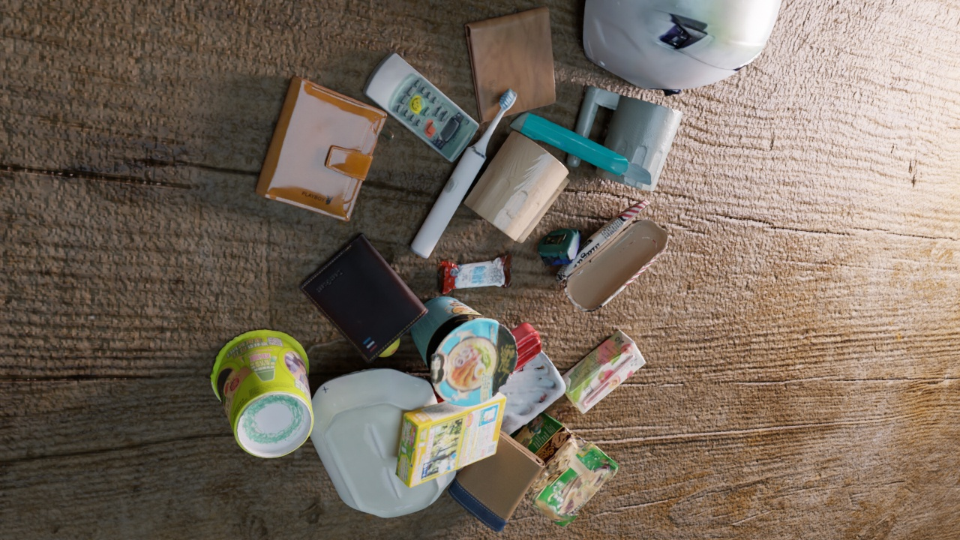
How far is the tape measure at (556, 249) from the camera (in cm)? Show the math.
Edge pixels: (537, 246), (579, 246)
Physical span parallel to the image plane: about 5.4 cm
Span in pixels = 579 - 537 = 42 px
Focal length: about 690 px
Depth = focal length * physical span / span in pixels = 690 * 5.4 / 42 = 88.7 cm
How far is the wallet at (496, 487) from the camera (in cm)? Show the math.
Edge pixels: (520, 443), (470, 513)
Physical span parallel to the image plane: about 11.3 cm
Span in pixels = sqrt((520 - 470)^2 + (513 - 443)^2) = 86 px
Depth = focal length * physical span / span in pixels = 690 * 11.3 / 86 = 90.7 cm
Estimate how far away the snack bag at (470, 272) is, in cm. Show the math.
Edge pixels: (439, 278), (510, 271)
Physical span parallel to the image plane: about 9.0 cm
Span in pixels = sqrt((510 - 439)^2 + (278 - 271)^2) = 71 px
Depth = focal length * physical span / span in pixels = 690 * 9.0 / 71 = 87.5 cm
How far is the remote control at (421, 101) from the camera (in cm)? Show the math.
Edge pixels: (374, 69), (467, 145)
Physical span parallel to the image plane: about 13.5 cm
Span in pixels = sqrt((467 - 374)^2 + (145 - 69)^2) = 120 px
Depth = focal length * physical span / span in pixels = 690 * 13.5 / 120 = 77.6 cm
